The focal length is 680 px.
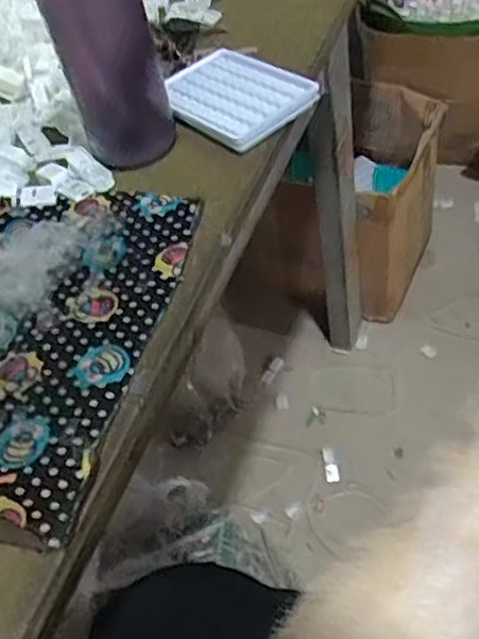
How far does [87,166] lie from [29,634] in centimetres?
35.4

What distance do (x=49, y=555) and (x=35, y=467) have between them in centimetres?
5.2

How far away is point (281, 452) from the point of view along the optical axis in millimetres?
1156

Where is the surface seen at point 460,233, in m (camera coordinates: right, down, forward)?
(0.461, -0.180, 1.407)

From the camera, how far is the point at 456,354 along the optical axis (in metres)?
1.235

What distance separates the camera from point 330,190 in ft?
3.460

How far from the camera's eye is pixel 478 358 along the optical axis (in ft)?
3.980

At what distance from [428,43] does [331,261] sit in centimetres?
57.7

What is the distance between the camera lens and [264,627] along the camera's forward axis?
0.552m

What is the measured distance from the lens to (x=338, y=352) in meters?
1.274

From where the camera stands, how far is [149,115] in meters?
0.550

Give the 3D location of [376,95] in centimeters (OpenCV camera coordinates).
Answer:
(25.3, -41.3, 123.9)

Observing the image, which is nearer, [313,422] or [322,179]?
[322,179]

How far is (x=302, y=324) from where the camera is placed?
1.397 metres

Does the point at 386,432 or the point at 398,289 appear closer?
the point at 386,432

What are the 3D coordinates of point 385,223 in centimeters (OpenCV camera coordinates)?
(24.3, -16.0, 113.1)

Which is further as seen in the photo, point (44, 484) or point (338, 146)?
point (338, 146)

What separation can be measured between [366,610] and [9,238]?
366mm

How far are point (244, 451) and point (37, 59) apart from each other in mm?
737

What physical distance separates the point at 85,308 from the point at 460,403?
846 millimetres

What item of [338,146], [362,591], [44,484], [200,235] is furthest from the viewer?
[338,146]

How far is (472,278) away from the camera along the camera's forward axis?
1312 millimetres

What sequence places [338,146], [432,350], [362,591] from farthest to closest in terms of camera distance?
[432,350], [338,146], [362,591]
